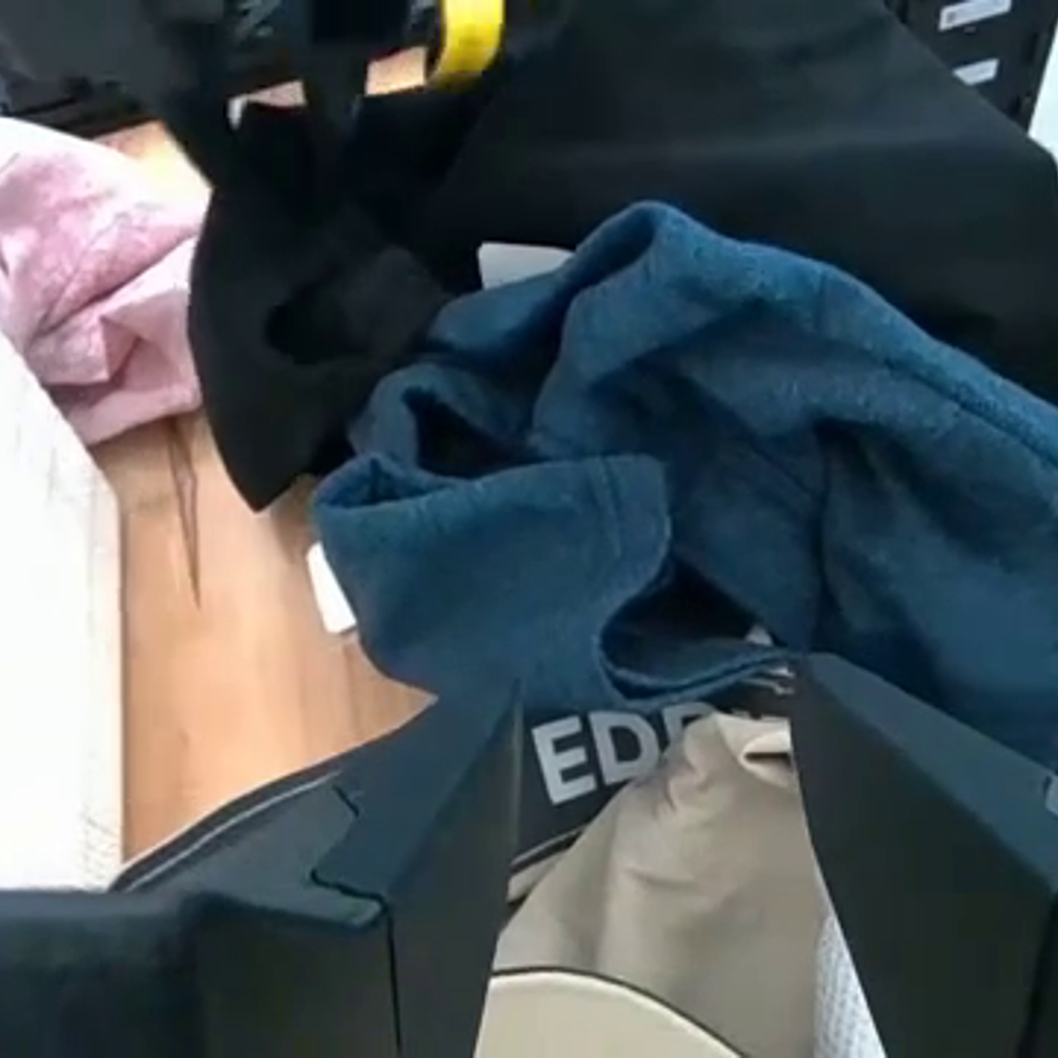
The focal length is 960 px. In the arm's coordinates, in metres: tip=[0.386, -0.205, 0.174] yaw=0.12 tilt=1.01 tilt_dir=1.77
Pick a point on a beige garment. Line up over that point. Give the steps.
Beige garment: pixel (662, 880)
Going straight down, the gripper lands at: (703, 961)
Gap right in the picture ≈ -0.007 m
Gap up in the picture ≈ 0.016 m
Picture right, in the arm's axes = (cos(yaw), sin(yaw)) = (cos(0.12), sin(0.12)) = (0.993, 0.120)
Picture up, in the arm's axes = (-sin(yaw), cos(yaw)) = (-0.120, 0.993)
Move = gap right × picture right + gap up × picture up = -0.007 × (0.993, 0.120) + 0.016 × (-0.120, 0.993) = (-0.009, 0.015) m
New position = tip + move = (0.386, -0.205) + (-0.009, 0.015) = (0.377, -0.190) m
Length of the move = √((-0.009)² + 0.015²) = 0.017 m
Lined up before moving (within 0.02 m)? 0.017 < 0.02, so yes
